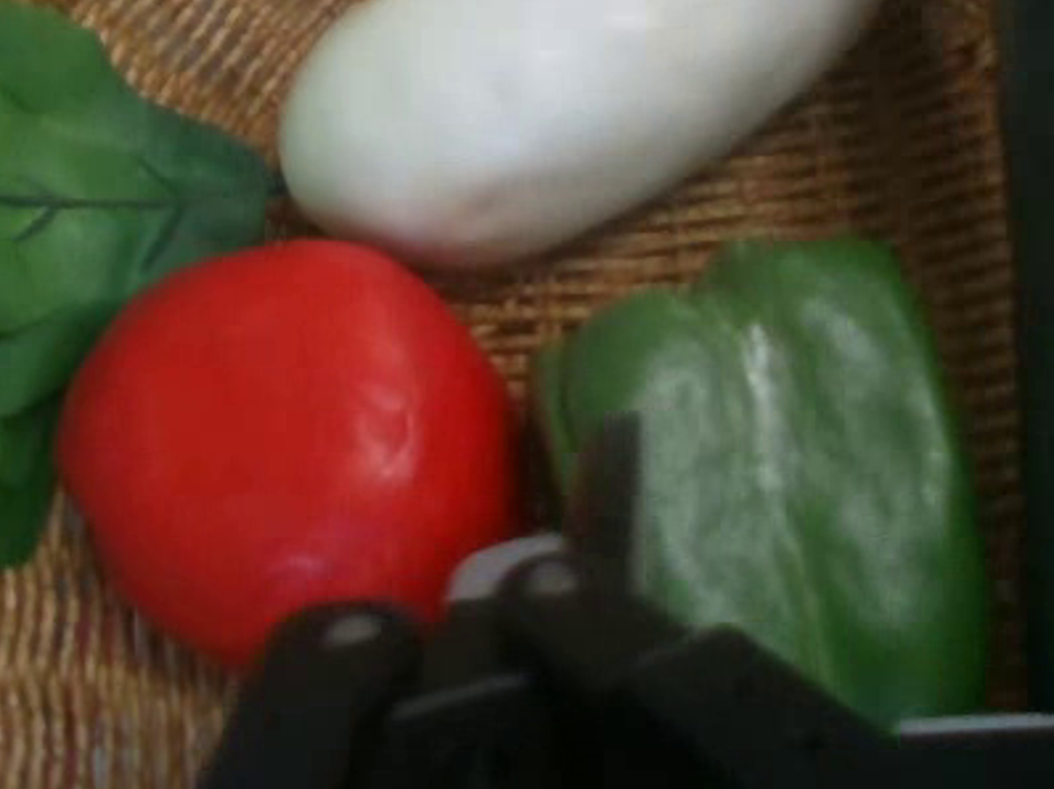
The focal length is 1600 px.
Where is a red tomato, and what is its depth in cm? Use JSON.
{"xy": [284, 438], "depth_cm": 24.4}
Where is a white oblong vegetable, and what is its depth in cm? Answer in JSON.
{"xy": [549, 72], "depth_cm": 26.9}
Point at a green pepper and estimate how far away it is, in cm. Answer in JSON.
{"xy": [801, 475], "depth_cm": 23.0}
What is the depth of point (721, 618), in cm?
21.9
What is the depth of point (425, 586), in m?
0.248
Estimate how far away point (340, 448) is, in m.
0.244
